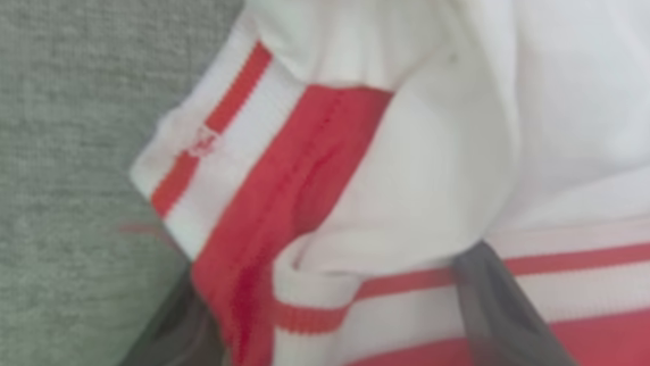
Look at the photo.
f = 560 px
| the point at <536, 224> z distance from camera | 105 millimeters. |
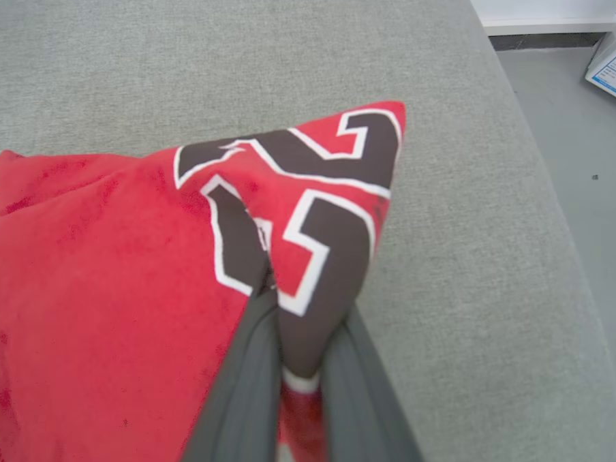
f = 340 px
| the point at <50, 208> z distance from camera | 158 millimeters. |
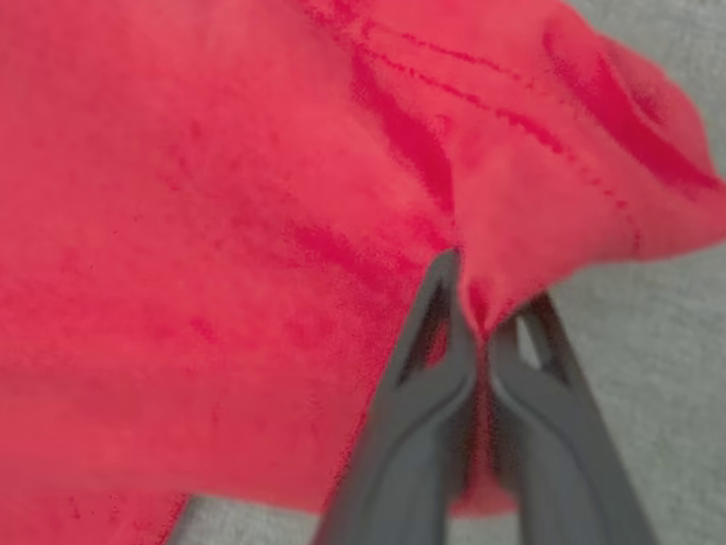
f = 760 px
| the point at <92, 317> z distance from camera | 164 millimeters. |
